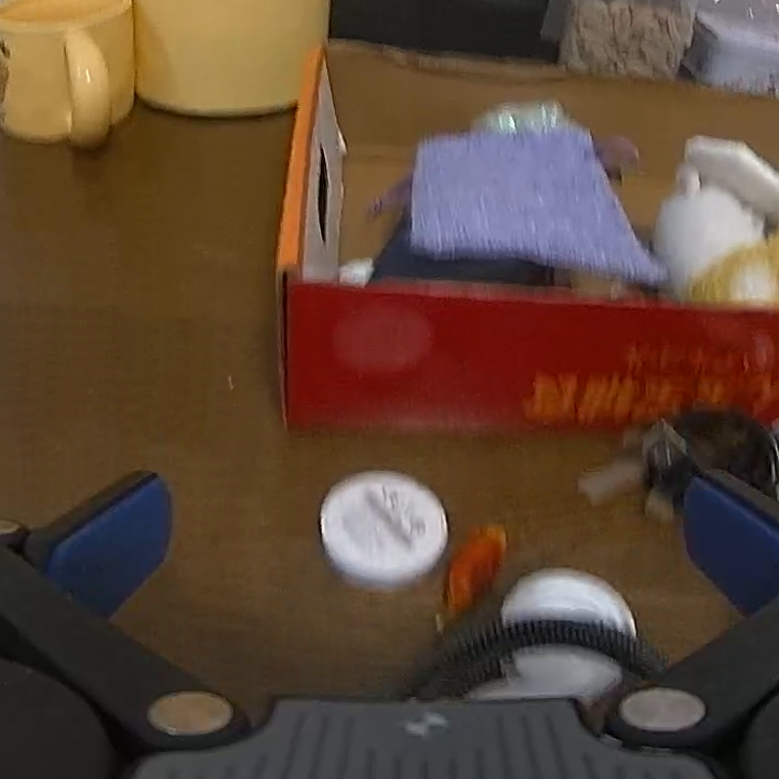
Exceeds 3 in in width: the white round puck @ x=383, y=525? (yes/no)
no
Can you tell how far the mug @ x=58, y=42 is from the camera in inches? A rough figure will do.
16 in
